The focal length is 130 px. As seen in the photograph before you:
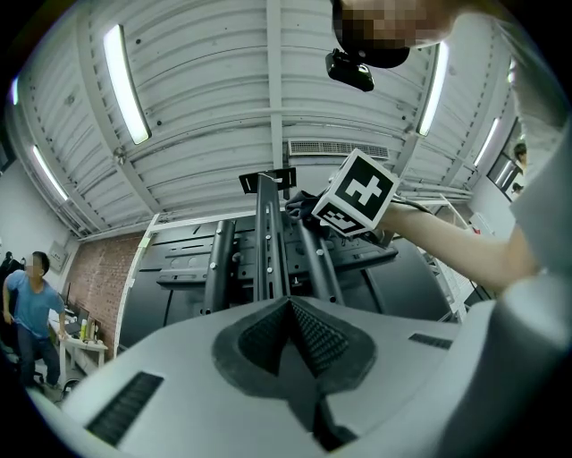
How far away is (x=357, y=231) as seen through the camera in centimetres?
15.1

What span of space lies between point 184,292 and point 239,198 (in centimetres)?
170.7

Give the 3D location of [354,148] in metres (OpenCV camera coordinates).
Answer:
(0.738, -0.901, 1.248)

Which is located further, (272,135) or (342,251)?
(272,135)

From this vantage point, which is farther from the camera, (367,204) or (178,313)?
(178,313)

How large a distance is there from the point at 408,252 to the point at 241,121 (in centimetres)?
165.9

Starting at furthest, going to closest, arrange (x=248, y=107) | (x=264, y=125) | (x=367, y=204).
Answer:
1. (x=264, y=125)
2. (x=248, y=107)
3. (x=367, y=204)

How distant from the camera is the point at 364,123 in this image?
1.21 m

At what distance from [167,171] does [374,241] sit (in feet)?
7.23

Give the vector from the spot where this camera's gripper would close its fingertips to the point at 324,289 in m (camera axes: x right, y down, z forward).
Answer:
(0.056, 0.045, 0.100)

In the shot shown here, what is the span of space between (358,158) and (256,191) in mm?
564

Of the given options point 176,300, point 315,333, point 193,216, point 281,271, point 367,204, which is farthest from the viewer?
point 193,216

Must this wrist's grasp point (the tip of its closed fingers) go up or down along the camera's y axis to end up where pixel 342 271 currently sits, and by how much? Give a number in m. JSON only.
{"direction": "down", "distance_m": 0.040}

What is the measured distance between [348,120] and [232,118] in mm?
1242

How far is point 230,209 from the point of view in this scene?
172.6 centimetres

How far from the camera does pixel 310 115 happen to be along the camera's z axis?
1149mm

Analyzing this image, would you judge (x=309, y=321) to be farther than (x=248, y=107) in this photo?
No

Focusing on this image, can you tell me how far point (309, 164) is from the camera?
1332 millimetres

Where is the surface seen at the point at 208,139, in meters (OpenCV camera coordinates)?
(-0.854, -0.996, 1.198)

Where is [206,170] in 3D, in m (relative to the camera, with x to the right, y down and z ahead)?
(-1.009, -0.757, 1.468)

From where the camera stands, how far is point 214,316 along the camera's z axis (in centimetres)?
7.6

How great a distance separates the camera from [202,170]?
1457mm

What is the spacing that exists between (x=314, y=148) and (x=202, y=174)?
1.39m

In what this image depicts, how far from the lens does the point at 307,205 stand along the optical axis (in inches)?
10.45

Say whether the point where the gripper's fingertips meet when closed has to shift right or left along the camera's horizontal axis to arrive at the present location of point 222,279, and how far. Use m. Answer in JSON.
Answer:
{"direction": "left", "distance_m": 0.129}

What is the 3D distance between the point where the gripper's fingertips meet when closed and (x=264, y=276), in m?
0.17

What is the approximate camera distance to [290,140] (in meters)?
1.17
